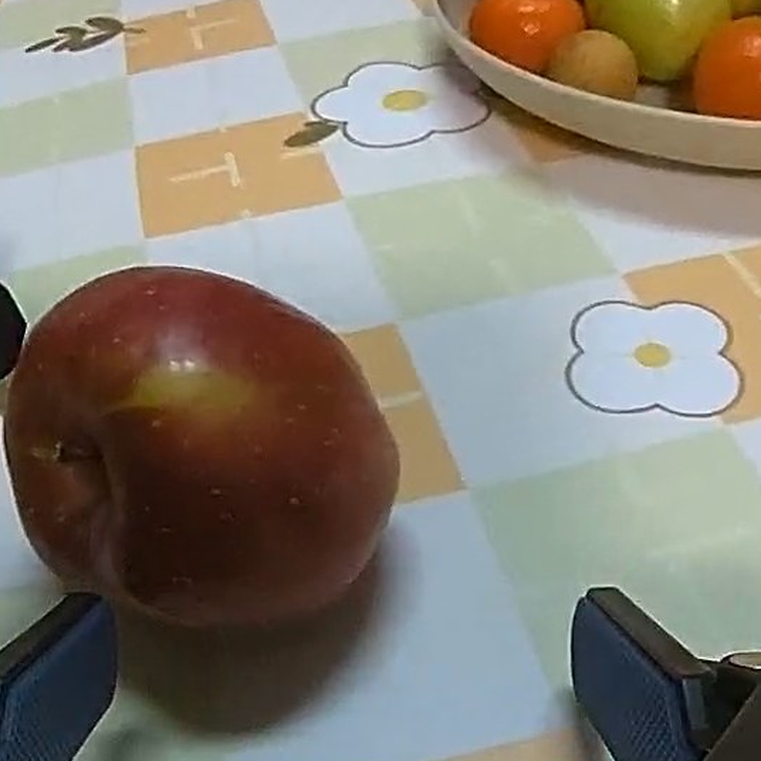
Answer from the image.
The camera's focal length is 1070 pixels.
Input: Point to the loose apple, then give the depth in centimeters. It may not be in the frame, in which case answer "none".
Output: <203, 449>, 15.4 cm
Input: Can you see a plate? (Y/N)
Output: Y
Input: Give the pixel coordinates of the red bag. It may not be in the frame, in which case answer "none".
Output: none
